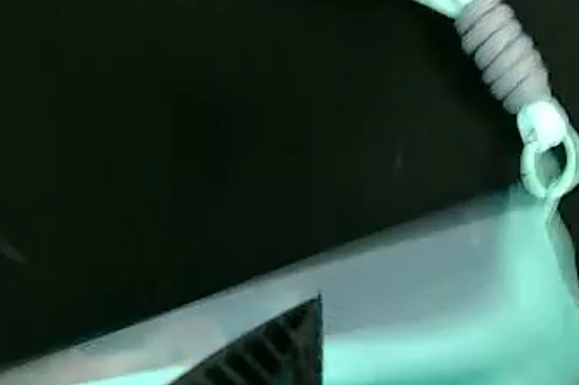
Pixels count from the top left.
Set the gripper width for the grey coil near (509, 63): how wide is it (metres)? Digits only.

0.015

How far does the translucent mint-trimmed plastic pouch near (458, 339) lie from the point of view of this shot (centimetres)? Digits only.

21.4

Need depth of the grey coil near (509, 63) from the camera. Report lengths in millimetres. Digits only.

216

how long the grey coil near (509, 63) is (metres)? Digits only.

0.032

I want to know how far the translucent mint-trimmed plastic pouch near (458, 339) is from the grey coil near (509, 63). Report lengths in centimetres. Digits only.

7.7

